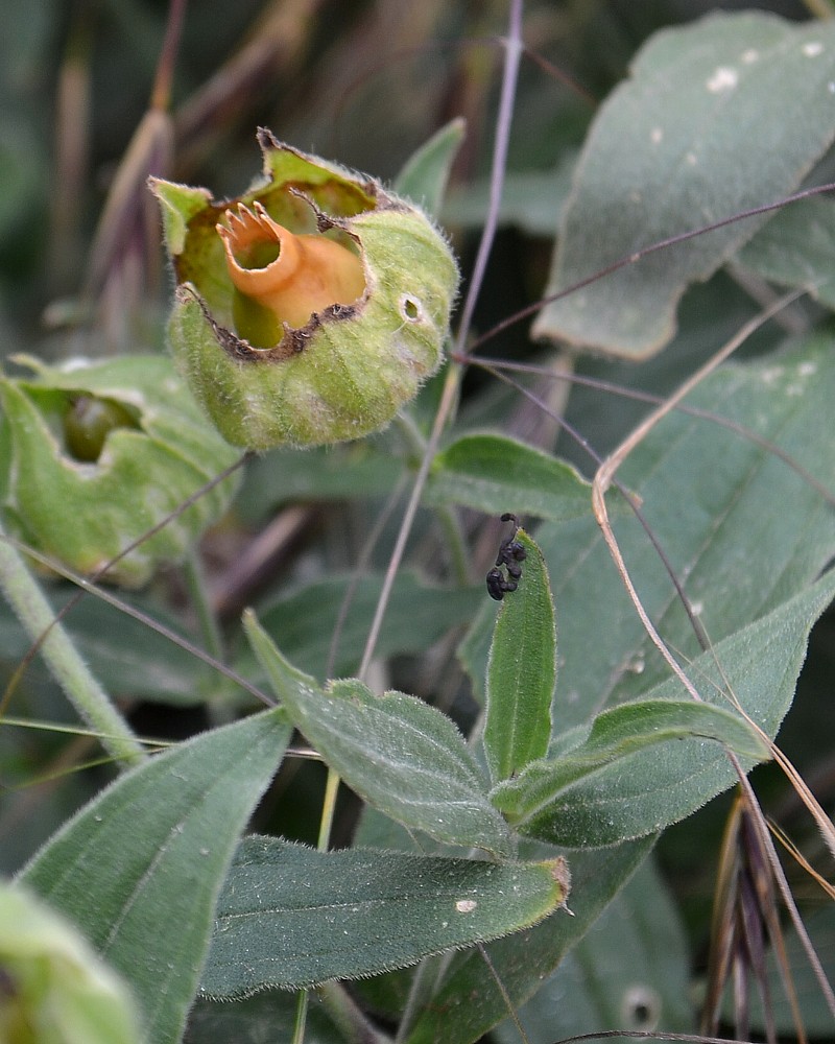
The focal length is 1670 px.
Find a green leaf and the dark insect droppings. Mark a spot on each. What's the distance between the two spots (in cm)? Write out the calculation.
Green leaf: at (362, 912), depth ~ 10.5 cm
Dark insect droppings: at (508, 562), depth ~ 11.0 cm
Difference across the image ~ 2.4 cm
Depth difference = 11.0 - 10.5 = 0.5 cm
Straight-line distance = sqrt(difference across the image**2 + depth difference**2) = sqrt(2.4**2 + 0.5**2) = 2.5 cm
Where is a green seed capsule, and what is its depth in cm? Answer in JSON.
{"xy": [305, 303], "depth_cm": 11.2}
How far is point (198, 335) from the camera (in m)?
0.112
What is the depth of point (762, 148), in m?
0.146
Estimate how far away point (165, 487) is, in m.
0.132
